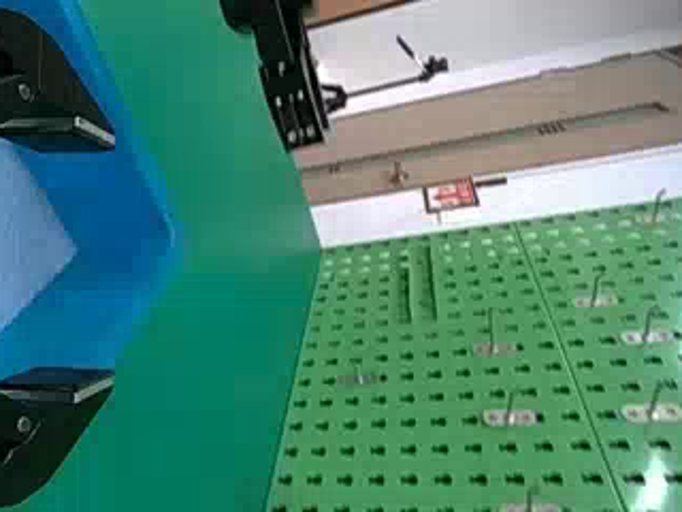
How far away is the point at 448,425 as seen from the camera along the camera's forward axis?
0.755m

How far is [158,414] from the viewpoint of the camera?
0.494 m

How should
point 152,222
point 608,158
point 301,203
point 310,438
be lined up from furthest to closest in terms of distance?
1. point 608,158
2. point 301,203
3. point 310,438
4. point 152,222

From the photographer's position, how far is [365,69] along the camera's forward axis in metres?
2.856

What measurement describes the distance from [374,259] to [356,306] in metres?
0.177

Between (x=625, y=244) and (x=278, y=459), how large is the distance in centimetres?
83.9

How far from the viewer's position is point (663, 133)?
5.356ft

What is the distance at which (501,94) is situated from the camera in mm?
2312

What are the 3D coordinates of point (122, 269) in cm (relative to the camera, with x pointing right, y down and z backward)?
(-17.4, 1.1, -35.6)

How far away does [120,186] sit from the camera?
35.6 cm

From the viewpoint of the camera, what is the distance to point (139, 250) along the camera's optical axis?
37.3cm

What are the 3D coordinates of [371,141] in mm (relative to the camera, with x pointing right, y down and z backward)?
(143, -540, -2200)

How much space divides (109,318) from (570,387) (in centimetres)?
72.2

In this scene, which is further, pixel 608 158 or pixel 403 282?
pixel 608 158

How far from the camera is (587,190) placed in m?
1.441

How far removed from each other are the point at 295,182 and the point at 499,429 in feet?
2.327

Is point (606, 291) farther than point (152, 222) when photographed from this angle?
Yes

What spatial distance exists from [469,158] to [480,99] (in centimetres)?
66.7

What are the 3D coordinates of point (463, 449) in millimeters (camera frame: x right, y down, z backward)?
(188, 299, -718)

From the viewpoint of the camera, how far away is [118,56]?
526 millimetres

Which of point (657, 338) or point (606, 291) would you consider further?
point (606, 291)

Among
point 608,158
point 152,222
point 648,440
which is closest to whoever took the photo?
point 152,222

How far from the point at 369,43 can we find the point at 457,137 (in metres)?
1.127
